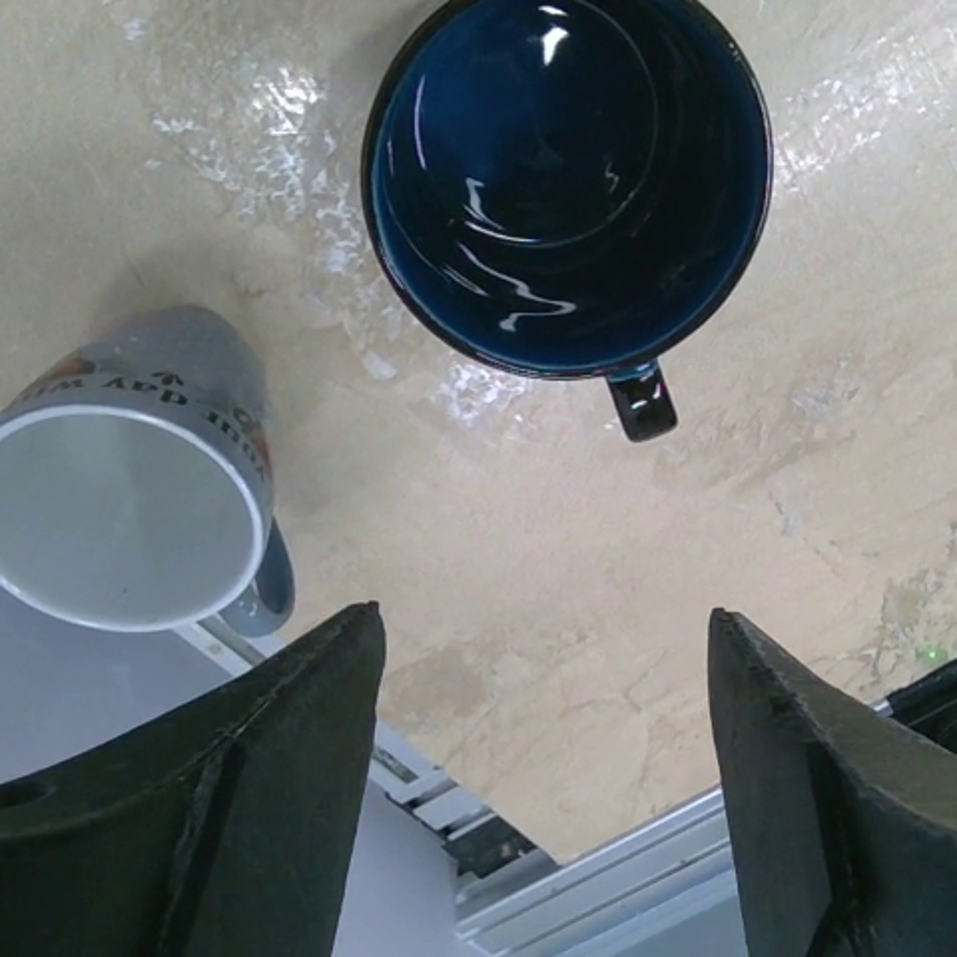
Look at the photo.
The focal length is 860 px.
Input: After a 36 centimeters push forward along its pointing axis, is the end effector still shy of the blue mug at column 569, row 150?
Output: no
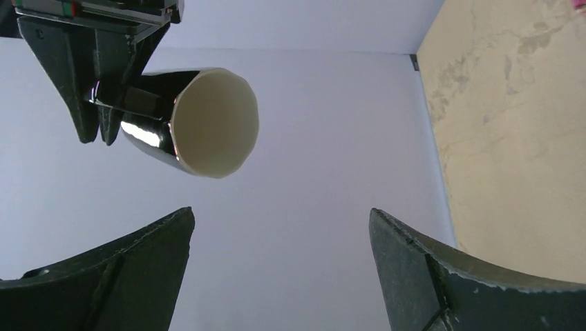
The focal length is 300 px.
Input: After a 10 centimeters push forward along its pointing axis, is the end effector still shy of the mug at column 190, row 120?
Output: no
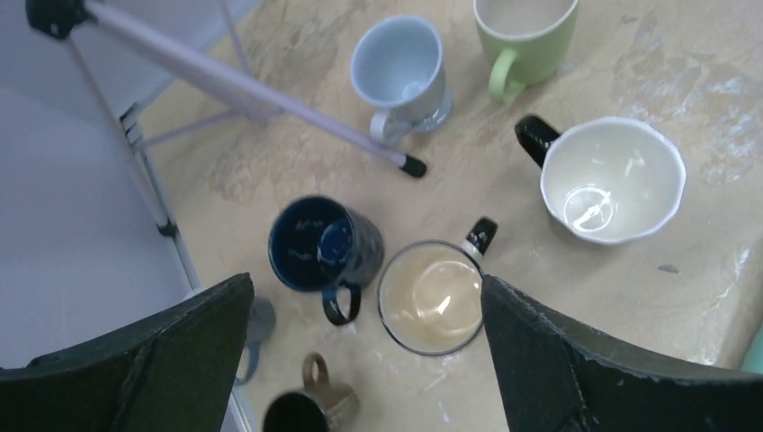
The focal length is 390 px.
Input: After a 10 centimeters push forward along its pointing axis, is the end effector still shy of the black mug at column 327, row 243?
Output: yes
